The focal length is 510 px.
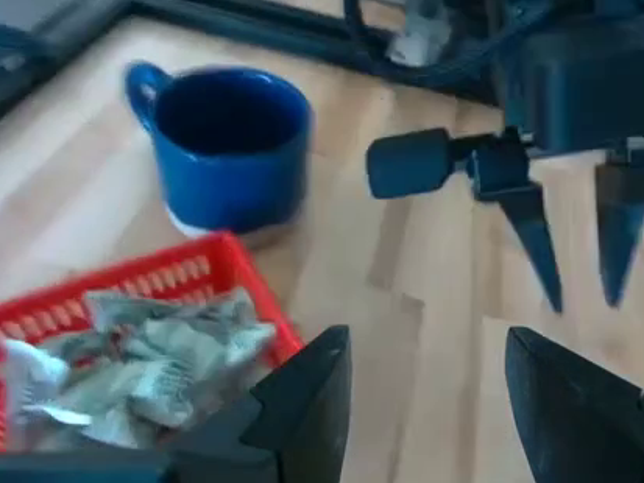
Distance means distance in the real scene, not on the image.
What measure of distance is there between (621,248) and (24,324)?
0.988 feet

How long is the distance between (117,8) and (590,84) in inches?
20.79

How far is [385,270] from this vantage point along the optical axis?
370 millimetres

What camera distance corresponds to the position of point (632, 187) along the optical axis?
21.4cm

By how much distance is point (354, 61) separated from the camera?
1.788 feet

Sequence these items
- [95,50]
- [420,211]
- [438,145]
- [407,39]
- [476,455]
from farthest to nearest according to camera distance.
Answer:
[407,39] → [95,50] → [420,211] → [476,455] → [438,145]

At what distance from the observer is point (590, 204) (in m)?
0.439

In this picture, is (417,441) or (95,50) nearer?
(417,441)

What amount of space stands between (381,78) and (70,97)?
295 mm

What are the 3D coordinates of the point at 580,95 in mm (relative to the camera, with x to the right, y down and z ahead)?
(89, -51, 166)

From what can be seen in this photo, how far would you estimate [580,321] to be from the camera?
1.150ft

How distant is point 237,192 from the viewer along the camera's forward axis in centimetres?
33.0

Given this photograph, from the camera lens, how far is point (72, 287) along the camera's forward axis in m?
0.277

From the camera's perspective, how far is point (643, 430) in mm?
58

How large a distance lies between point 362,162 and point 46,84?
288mm

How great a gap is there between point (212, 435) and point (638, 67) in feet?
0.567

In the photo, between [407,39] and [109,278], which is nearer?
[109,278]

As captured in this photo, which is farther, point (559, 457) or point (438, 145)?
point (438, 145)

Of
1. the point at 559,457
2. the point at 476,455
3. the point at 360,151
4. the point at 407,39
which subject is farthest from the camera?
the point at 407,39

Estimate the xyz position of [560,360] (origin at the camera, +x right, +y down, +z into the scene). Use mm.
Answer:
(41, 20, 81)

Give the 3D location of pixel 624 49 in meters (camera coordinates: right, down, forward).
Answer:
(0.100, -0.064, 0.157)

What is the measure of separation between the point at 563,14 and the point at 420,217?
0.223m

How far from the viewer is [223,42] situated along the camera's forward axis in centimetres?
55.9
